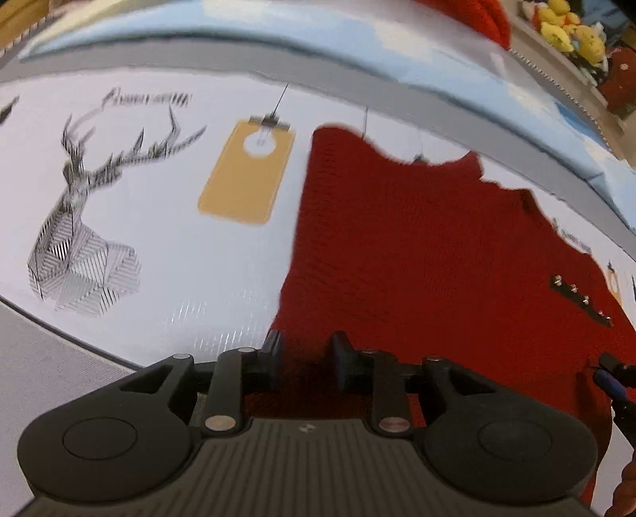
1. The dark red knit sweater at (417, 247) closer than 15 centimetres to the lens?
No.
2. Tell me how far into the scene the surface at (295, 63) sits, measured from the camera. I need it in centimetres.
32.9 centimetres.
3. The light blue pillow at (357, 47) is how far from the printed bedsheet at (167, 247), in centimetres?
39.7 centimetres.
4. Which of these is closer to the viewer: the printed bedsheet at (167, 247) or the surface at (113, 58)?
The printed bedsheet at (167, 247).
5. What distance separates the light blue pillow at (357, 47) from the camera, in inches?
14.0 inches.
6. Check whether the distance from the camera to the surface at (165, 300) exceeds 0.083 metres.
Yes.
